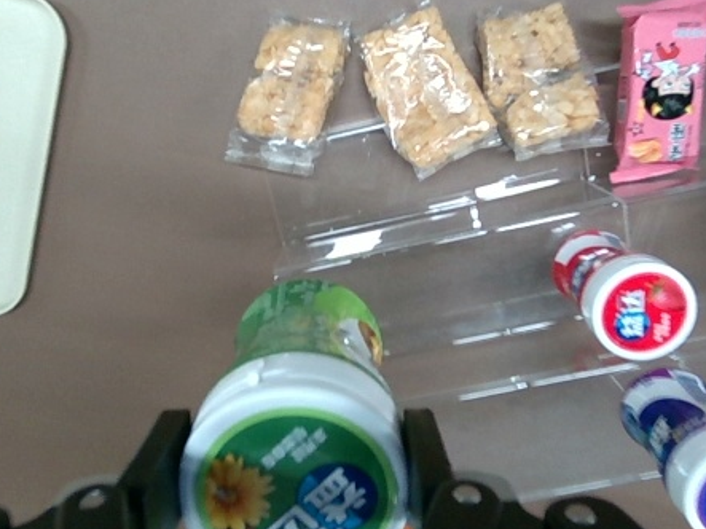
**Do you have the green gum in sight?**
Yes

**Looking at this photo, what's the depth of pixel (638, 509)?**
55.5 centimetres

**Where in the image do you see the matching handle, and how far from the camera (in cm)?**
This photo doesn't show any matching handle.

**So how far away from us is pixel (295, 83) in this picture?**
43.2 centimetres

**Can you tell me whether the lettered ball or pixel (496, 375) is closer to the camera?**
The camera can't see the lettered ball from here.

